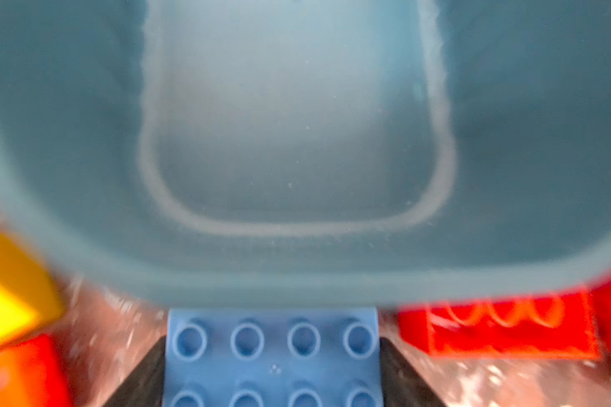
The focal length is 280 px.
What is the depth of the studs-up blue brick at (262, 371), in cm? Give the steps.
Actual size ≈ 5.4 cm
Opposite edges: (165, 372), (379, 371)
Size in the image = √((379 - 165)² + (372 - 371)²) = 214 px
Depth = focal length × actual size / size in the image = 280 × 5.4 / 214 = 7.1 cm
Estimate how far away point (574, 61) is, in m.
0.09
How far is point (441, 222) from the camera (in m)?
0.11
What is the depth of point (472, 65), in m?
0.12
